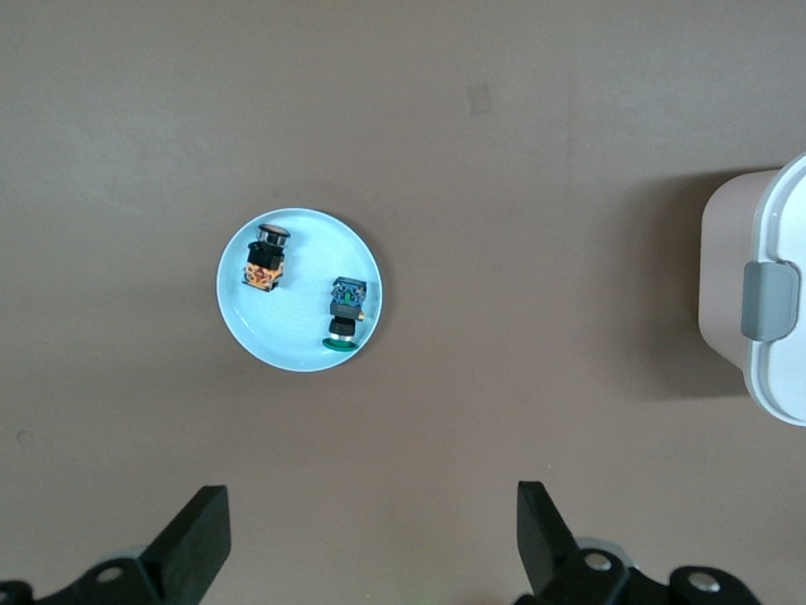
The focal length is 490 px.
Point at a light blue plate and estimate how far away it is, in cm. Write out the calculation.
Pixel: (281, 324)
Endpoints: (217, 289), (382, 289)
Span in the image = 382 - 217 = 165 px
Actual span ~ 18.4 cm
Distance = focal length * actual span / span in the image = 490 * 18.4 / 165 = 54.6 cm
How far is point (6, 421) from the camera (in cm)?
61.1
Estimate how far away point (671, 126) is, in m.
0.498
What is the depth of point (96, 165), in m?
0.532
